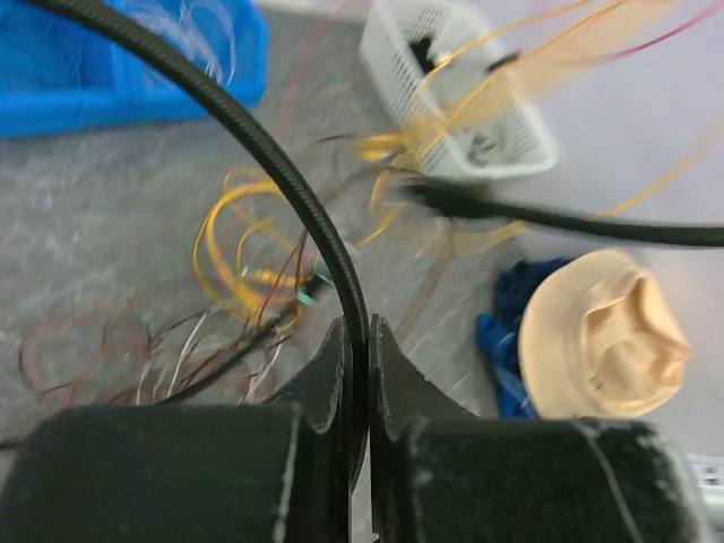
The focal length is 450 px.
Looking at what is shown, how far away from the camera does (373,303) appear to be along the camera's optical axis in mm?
546

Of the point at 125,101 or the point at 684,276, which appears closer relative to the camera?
the point at 125,101

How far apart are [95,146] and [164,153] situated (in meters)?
0.064

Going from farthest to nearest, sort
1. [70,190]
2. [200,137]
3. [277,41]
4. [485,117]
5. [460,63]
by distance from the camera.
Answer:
[460,63], [485,117], [277,41], [200,137], [70,190]

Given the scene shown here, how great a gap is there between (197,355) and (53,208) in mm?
183

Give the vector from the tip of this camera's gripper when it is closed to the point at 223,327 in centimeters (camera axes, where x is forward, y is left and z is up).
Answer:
(28.4, 14.1, -3.5)

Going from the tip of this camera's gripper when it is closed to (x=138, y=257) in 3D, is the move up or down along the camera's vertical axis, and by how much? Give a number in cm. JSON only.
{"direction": "up", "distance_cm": 3.3}

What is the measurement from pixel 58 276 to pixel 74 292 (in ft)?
0.061

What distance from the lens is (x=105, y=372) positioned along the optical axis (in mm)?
365

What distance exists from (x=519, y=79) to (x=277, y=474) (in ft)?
2.813

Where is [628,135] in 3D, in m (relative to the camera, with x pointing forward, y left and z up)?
(0.660, -0.391, 0.207)

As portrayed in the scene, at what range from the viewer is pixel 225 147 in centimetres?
51.8

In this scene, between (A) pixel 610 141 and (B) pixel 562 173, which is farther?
(B) pixel 562 173

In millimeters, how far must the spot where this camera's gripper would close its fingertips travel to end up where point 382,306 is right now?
405

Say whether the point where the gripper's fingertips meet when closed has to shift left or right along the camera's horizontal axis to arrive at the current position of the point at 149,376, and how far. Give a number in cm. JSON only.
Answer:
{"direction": "left", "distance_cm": 18.8}

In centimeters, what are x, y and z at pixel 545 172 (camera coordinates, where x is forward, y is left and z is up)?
(76.6, -30.8, 17.5)

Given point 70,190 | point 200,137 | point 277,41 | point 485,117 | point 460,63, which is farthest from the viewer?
point 460,63

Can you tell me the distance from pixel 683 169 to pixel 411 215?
38.8 centimetres

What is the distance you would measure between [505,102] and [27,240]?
71.4 cm

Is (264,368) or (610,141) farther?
(610,141)

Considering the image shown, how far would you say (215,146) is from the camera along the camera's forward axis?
1.677 feet

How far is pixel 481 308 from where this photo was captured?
652 mm

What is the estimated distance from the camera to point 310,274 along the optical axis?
0.513 meters

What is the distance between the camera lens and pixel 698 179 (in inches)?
23.89

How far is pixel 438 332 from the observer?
587mm

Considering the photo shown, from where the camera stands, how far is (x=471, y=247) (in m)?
0.696

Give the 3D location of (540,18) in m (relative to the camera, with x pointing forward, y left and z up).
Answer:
(0.718, -0.281, 0.417)
